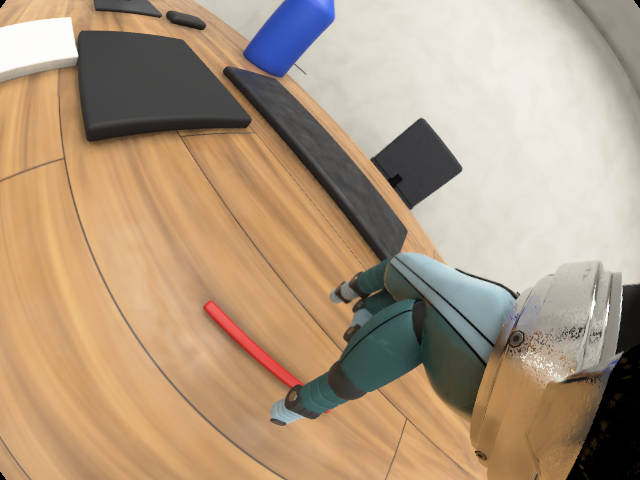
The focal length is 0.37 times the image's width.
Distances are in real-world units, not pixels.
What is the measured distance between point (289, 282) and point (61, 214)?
0.721ft

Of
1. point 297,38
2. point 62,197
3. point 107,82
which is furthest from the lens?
point 297,38

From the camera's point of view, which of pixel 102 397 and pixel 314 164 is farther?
pixel 314 164

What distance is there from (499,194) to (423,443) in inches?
102.90

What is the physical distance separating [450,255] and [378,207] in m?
2.477

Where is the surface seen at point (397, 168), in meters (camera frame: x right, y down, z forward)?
(0.561, -0.518, 1.610)

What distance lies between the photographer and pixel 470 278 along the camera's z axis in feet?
0.231

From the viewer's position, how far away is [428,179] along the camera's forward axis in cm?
153.5

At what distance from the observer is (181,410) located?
107 mm

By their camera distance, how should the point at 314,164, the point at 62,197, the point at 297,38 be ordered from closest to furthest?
the point at 62,197
the point at 314,164
the point at 297,38

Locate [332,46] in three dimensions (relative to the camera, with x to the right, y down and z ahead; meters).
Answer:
(0.148, -2.293, 2.168)

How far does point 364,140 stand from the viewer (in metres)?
2.481

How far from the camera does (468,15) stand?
1.351 m

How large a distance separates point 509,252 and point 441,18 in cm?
272.7

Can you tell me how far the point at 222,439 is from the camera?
111 mm

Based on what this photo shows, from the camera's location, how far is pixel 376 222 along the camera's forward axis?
40.8cm

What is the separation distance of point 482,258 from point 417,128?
1.780 m

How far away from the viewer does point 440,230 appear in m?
2.448

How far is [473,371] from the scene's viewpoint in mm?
44

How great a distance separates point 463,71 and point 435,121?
676 millimetres

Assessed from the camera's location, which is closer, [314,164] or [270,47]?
[314,164]

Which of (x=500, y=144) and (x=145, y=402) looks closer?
(x=145, y=402)

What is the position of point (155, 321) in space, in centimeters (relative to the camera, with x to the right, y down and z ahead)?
(-11.2, 5.6, 12.9)
